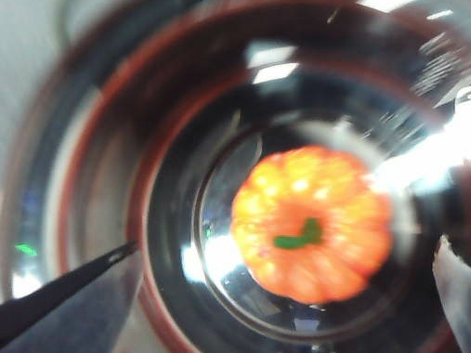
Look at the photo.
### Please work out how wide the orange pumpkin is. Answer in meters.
0.071

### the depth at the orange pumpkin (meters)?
0.186

